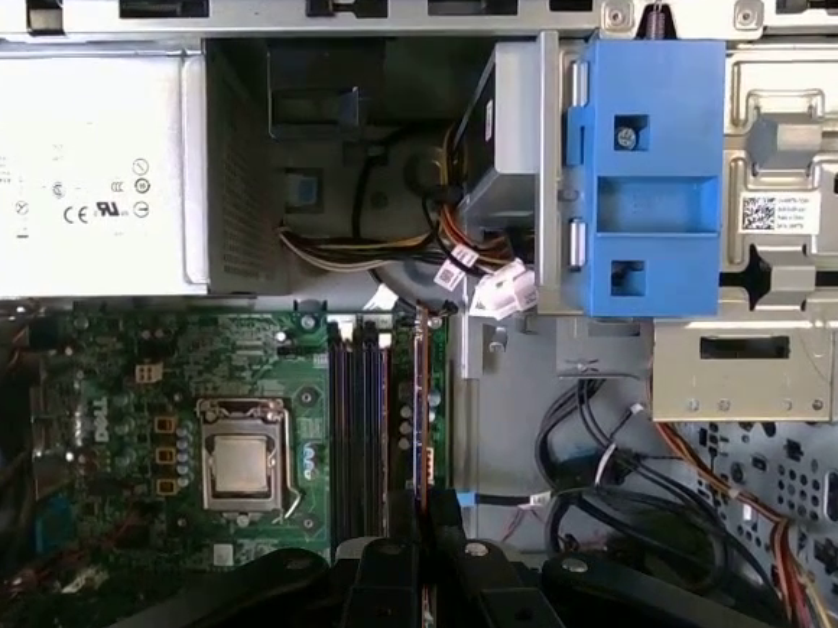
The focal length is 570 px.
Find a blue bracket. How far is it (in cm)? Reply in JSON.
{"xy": [643, 147], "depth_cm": 17.0}
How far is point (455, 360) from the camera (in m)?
0.336
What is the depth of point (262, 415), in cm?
32.9
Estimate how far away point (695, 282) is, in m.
0.171
